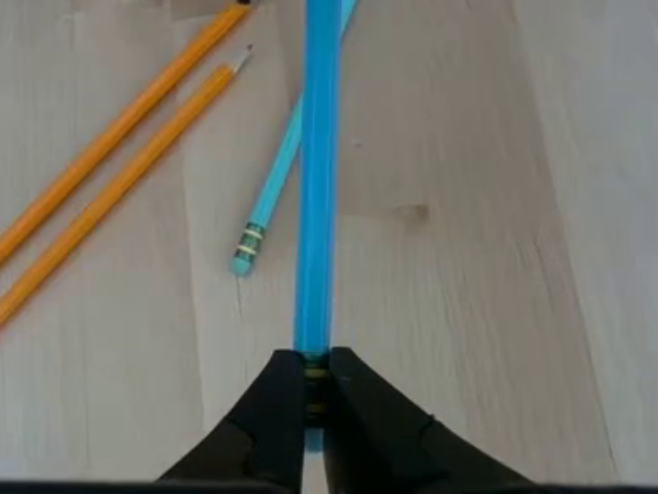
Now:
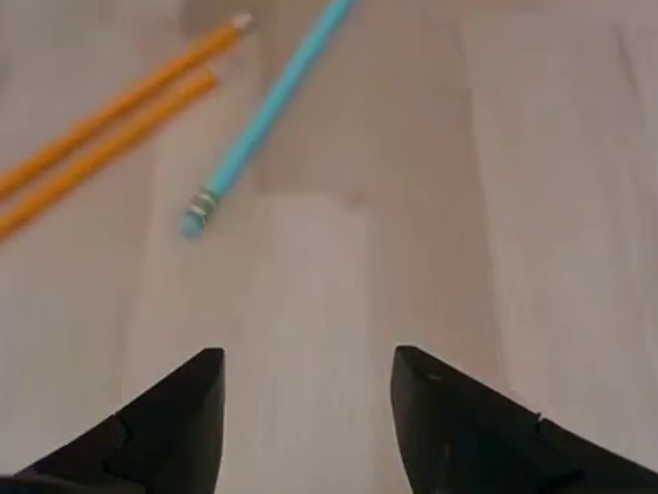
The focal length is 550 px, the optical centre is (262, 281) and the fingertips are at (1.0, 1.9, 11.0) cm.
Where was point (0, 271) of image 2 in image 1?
[37, 338]
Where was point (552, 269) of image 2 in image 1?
[638, 280]
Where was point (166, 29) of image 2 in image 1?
[158, 9]
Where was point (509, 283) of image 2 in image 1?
[596, 301]
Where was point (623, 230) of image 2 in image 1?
out of view
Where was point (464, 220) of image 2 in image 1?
[539, 230]
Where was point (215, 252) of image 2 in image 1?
[270, 288]
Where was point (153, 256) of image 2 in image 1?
[201, 301]
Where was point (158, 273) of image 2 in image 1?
[213, 321]
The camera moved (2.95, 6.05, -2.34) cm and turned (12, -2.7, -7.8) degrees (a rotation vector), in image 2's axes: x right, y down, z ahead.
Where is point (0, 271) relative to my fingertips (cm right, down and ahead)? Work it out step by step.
Match in image 1: (37, 338)
Lens distortion: small
Without the rotation = (37, 338) rotated by (-12, 2.7, 7.8) degrees = (45, 426)
Disparity in y = 426 - 271 = 155 px
Pixels from centre = 426 - 281 = 145 px
Depth = (focal length · move down - pixels from centre · move ahead) / disparity = (550 · 6.05 - 145 · (-2.34)) / 155 = (3327.5 - (-339.3)) / 155 = 3666.8 / 155 = 23.7 cm
Right of the camera = (x - centre x) · depth / focal length = (0 - 262) · 23.7 / 550 = -11.3 cm
Down from the camera = (y - centre y) · depth / focal length = (271 - 281) · 23.7 / 550 = -0.4 cm
Offset = (right, down, depth) - fingertips = (-11.3, -0.4, 23.7) - (1.0, 1.9, 11.0) = (-12.3, -2.3, 12.7) cm
Between the fingers? no
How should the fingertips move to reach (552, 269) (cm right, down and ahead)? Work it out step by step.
Match in image 1: (638, 280)
Lens distortion: small
Without the rotation = (638, 280) rotated by (-12, 2.7, 7.8) degrees = (679, 456)
Disparity in y = 456 - 269 = 187 px
Pixels from centre = 456 - 281 = 175 px
Depth = (focal length · move down - pixels from centre · move ahead) / disparity = (550 · 6.05 - 175 · (-2.34)) / 187 = (3327.5 - (-409.5)) / 187 = 3737 / 187 = 20.0 cm
Right of the camera ≈ 10.7 cm
Down from the camera ≈ -0.4 cm
Offset = (right, down, depth) - fingertips = (10.7, -0.4, 20.0) - (1.0, 1.9, 11.0) = (9.7, -2.3, 9.0) cm
Between the fingers? no
